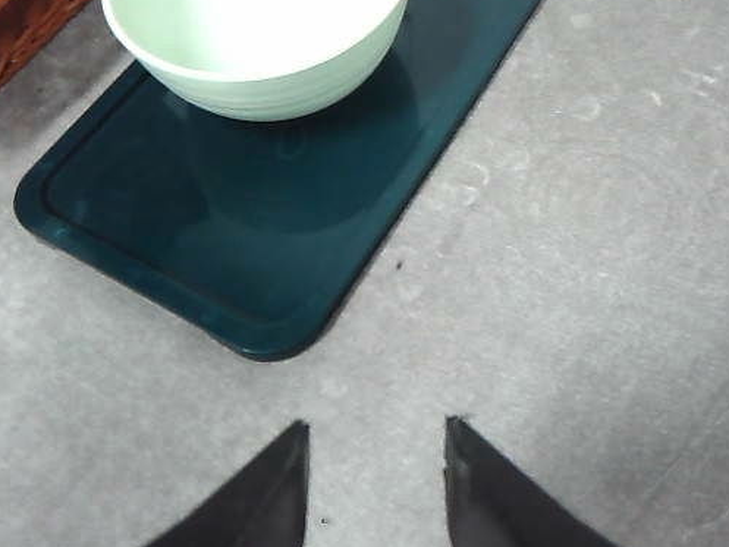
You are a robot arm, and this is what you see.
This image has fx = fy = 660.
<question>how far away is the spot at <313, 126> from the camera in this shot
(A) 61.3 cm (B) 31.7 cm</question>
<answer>B</answer>
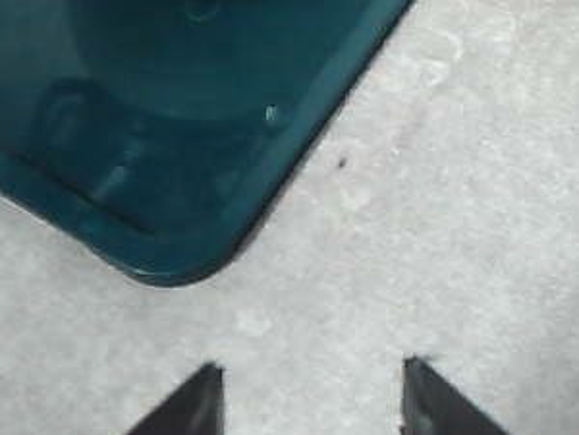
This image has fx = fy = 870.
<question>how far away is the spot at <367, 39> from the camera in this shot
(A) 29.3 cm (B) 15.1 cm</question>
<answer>A</answer>
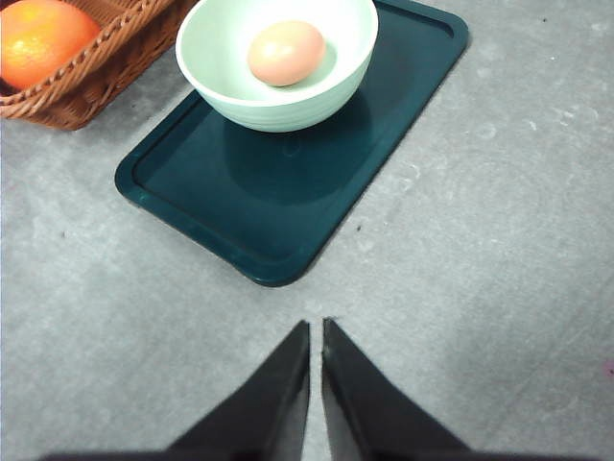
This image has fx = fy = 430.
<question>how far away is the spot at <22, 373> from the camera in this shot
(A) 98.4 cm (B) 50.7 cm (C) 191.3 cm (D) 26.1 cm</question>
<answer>D</answer>
